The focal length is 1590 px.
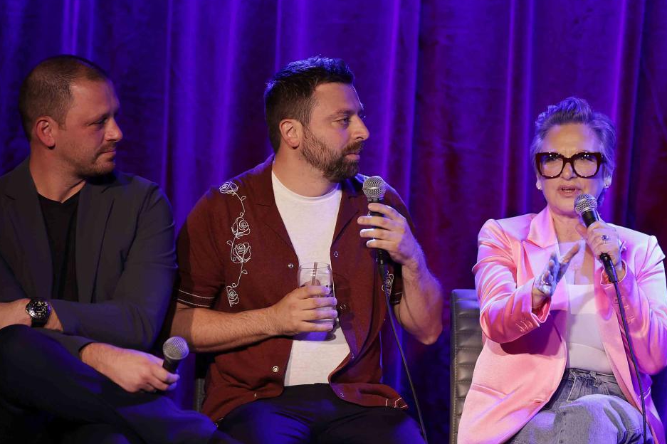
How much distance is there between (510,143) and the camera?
6.98 meters

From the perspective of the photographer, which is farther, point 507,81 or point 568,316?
point 507,81

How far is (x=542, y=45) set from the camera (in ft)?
22.8

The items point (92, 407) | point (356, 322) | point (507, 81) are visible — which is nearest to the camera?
point (92, 407)

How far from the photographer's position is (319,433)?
536cm

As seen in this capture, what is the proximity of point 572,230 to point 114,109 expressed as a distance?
1.76m

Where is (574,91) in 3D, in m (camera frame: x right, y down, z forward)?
(1.05, -0.57, 6.91)

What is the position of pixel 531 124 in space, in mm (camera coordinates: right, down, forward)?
(874, -432, 7000)

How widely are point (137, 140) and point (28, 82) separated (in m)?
1.39

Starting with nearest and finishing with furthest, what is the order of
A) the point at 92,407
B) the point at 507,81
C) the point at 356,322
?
1. the point at 92,407
2. the point at 356,322
3. the point at 507,81

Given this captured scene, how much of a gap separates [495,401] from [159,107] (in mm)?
2479

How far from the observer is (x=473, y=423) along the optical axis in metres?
5.42

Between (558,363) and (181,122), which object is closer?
(558,363)

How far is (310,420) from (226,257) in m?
0.76

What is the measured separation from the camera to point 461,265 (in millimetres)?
7102

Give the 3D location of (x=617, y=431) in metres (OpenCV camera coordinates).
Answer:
(0.88, 0.65, 4.89)

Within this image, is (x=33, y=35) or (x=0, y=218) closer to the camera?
(x=0, y=218)

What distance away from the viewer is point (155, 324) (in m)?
5.45

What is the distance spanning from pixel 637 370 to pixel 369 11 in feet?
9.00

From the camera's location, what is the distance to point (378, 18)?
6.98 meters

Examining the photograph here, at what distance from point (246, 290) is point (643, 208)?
198 cm

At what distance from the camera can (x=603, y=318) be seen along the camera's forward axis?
5392mm

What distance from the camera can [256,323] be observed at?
18.1 feet
